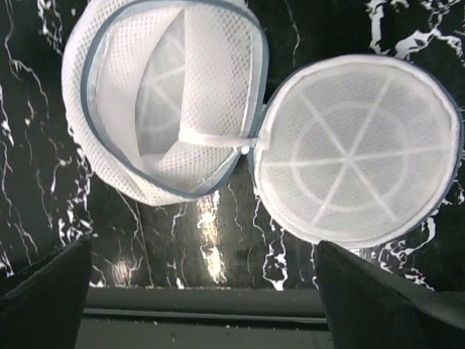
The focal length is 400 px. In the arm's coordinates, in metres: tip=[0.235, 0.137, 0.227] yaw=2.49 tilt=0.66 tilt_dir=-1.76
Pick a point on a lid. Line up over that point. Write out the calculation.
Lid: pixel (355, 156)
Where the gripper would land: (283, 156)
Offset right in the picture ~ 0.058 m
Offset up in the picture ~ 0.004 m
Picture right, in the arm's axes = (cos(yaw), sin(yaw)) = (cos(2.49), sin(2.49)) = (-0.795, 0.606)
Picture up, in the arm's axes = (-sin(yaw), cos(yaw)) = (-0.606, -0.795)
Move = offset right * picture right + offset up * picture up = 0.058 * (-0.795, 0.606) + 0.004 * (-0.606, -0.795) = (-0.049, 0.032) m
Goal = tip + move = (0.235, 0.137) + (-0.049, 0.032) = (0.186, 0.169) m
Distance to move = sqrt((-0.049)**2 + 0.032**2) = 0.059 m
Lined up already (within 0.02 m)? 0.059 >= 0.02, so no
